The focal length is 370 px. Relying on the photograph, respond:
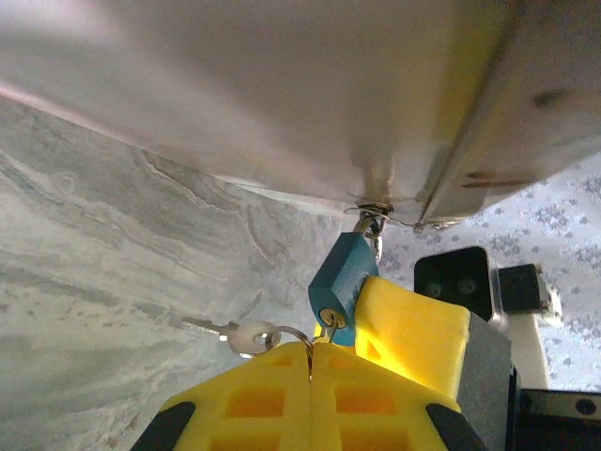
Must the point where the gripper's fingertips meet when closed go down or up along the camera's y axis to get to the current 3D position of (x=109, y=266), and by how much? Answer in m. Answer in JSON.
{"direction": "up", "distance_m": 0.025}

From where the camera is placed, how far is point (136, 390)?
104 mm

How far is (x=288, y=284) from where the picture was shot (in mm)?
228

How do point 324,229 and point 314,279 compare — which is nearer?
point 314,279

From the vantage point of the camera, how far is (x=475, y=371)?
0.109 m

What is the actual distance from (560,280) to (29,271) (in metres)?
0.722

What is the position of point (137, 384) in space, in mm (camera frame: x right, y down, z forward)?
(-48, 45, 104)

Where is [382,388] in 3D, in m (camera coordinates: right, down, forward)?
(0.015, 0.031, 0.070)

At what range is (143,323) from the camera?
0.339ft

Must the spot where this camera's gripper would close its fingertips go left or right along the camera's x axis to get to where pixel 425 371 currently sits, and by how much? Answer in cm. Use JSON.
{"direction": "right", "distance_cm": 3.1}

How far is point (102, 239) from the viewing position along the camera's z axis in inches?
3.38

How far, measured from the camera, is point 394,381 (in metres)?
0.070

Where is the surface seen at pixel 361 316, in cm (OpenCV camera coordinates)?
(1.6, 2.6, 10.6)

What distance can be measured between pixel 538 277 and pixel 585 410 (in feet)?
0.202

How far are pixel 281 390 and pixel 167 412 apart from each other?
20 millimetres

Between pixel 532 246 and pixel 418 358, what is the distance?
0.632m

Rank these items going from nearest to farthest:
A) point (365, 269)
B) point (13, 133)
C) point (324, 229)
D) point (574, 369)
1. point (13, 133)
2. point (365, 269)
3. point (324, 229)
4. point (574, 369)

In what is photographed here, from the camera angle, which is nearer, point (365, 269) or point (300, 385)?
point (300, 385)

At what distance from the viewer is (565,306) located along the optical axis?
60.0 centimetres

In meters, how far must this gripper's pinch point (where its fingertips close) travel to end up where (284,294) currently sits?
0.128

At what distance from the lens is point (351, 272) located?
11.0 cm

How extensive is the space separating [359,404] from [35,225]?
0.235 feet

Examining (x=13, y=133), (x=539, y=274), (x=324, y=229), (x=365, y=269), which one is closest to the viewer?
(x=13, y=133)

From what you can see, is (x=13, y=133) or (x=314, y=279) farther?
(x=314, y=279)

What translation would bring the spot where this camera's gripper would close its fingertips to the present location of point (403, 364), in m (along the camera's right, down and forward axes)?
(0.025, 0.002, 0.006)

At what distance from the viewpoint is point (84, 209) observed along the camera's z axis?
0.080 metres

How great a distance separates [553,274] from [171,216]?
681 millimetres
